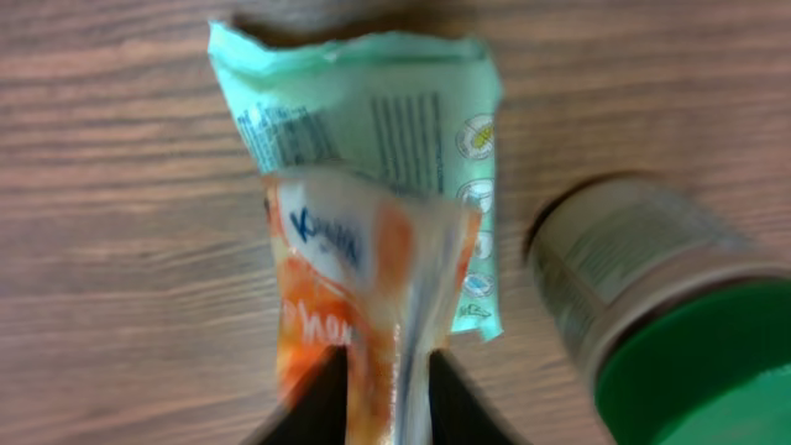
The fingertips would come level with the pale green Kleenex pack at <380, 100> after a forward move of 0.031 metres.
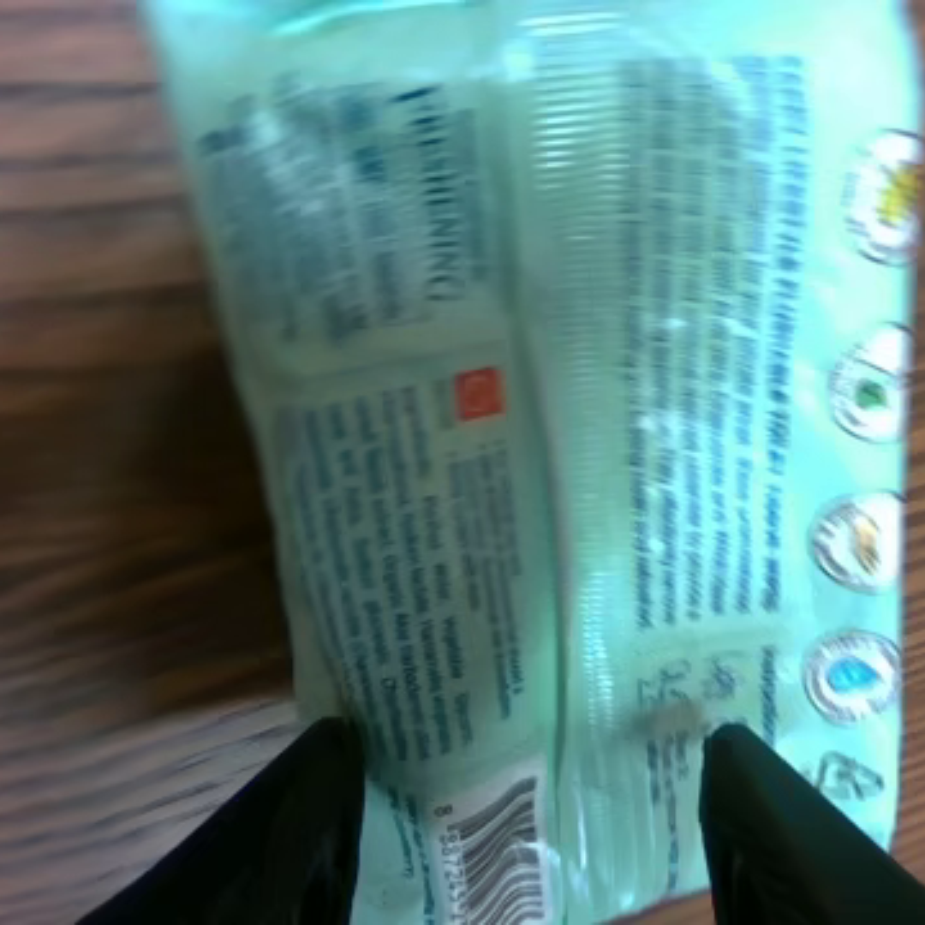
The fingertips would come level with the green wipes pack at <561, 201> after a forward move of 0.024 metres.
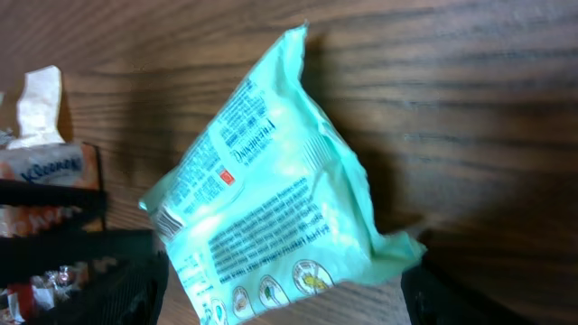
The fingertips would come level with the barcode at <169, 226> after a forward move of 0.030 metres.
